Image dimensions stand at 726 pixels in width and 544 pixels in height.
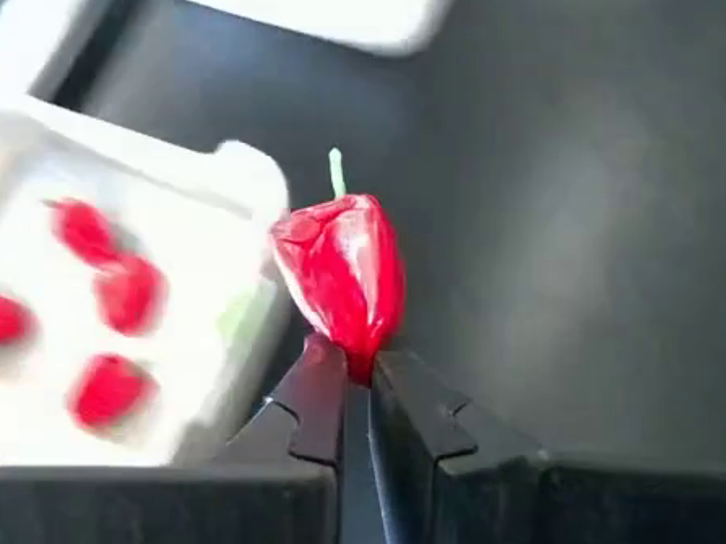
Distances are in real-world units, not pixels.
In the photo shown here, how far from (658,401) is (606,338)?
0.099 ft

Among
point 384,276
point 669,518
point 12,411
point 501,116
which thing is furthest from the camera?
point 501,116

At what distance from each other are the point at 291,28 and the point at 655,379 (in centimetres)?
24.2

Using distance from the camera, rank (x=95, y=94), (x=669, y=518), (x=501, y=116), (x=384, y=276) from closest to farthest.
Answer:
(x=669, y=518) → (x=384, y=276) → (x=501, y=116) → (x=95, y=94)

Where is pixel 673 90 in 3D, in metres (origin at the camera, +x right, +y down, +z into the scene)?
(0.139, -0.082, 0.252)

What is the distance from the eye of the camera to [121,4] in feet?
0.99

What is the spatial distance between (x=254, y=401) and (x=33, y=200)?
0.548 ft

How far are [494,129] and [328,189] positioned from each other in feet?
0.27

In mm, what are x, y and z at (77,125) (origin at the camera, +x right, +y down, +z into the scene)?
(-131, -67, 228)

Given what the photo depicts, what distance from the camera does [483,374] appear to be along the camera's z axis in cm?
22.9

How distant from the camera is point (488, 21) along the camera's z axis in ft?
0.89

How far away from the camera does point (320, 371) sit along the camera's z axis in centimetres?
8.4

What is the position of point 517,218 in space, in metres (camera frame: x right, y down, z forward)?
(0.068, -0.024, 0.244)

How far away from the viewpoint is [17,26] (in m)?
0.30

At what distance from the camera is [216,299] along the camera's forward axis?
0.809 ft

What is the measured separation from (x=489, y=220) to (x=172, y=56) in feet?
0.65

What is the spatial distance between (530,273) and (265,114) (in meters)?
0.15

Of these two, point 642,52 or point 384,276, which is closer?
point 384,276

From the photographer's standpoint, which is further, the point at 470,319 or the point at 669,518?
the point at 470,319

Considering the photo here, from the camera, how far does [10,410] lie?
0.21 meters

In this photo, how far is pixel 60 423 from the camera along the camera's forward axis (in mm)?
224

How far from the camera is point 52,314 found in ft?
0.83

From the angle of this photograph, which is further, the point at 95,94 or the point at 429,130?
the point at 95,94
